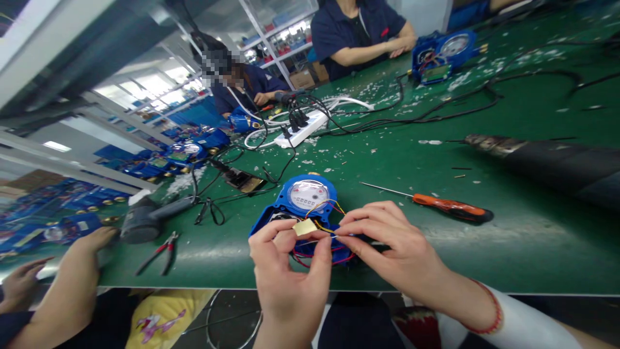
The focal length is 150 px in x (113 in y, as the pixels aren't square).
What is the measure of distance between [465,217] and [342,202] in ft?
0.556

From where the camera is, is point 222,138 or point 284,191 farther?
point 222,138

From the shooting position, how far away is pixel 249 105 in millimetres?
1067

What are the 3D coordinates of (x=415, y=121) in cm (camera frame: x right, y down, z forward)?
(25.2, -17.8, 37.8)

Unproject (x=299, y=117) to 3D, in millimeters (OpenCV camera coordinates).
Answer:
(-48, -264, 521)

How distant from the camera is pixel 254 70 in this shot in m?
0.953

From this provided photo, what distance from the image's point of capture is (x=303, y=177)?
0.773 ft

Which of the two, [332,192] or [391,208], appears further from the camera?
[332,192]

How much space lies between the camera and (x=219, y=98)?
103.3 centimetres

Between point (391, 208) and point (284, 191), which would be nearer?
point (391, 208)

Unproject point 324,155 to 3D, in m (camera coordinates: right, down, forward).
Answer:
(0.030, -0.076, 0.423)

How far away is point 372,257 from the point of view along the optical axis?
0.478 feet

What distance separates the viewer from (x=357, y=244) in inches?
6.19

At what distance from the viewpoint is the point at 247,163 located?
56.3cm

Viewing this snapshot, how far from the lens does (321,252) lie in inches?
5.93

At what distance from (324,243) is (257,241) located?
69 mm

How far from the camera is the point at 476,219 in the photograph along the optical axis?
19.0 centimetres

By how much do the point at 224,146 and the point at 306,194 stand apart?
756 millimetres

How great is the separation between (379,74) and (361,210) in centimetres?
93.1

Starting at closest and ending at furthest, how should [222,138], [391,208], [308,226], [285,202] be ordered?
[308,226], [391,208], [285,202], [222,138]

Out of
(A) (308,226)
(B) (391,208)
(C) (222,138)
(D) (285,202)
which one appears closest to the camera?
(A) (308,226)

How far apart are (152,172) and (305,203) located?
86.7 cm

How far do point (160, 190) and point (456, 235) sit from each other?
41.05 inches
